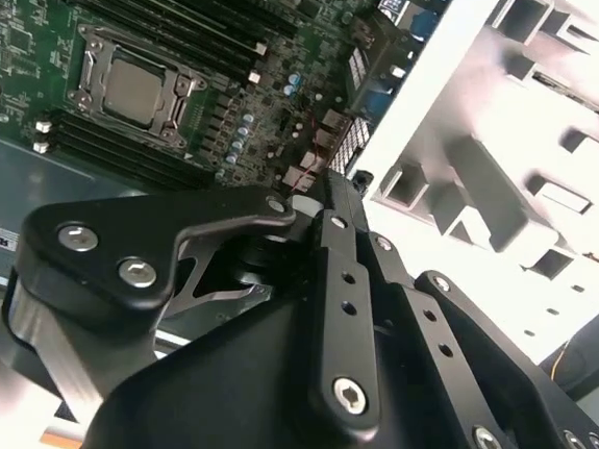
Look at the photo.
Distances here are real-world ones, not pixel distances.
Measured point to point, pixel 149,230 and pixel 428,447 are 6.6cm apart.
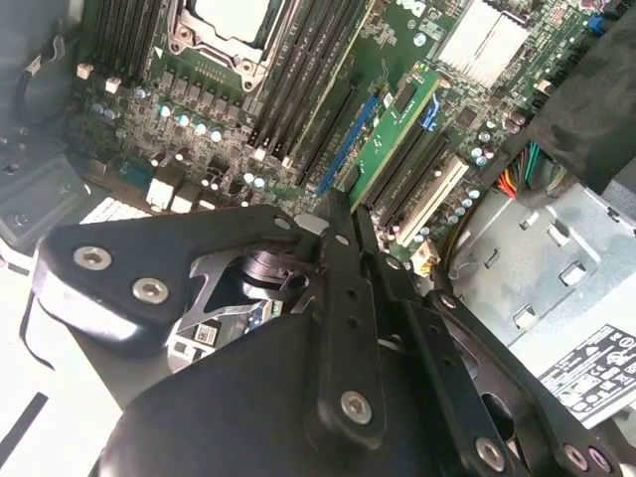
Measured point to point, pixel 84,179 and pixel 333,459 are 31.0cm apart.
